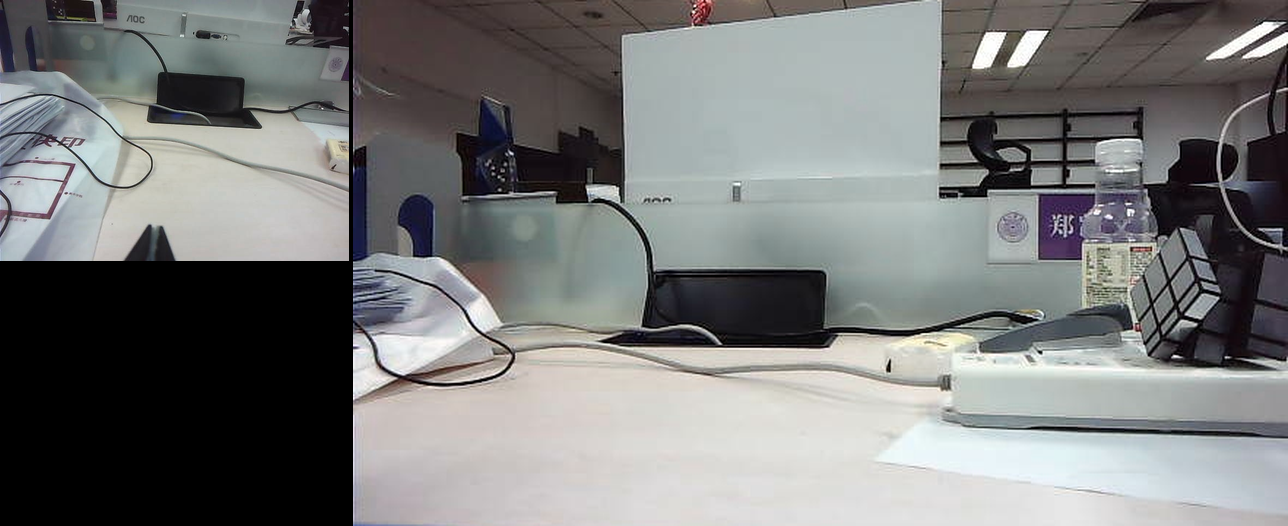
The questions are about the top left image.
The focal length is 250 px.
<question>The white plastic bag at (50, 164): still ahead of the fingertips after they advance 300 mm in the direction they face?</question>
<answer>no</answer>
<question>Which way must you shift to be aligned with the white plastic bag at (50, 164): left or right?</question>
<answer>left</answer>
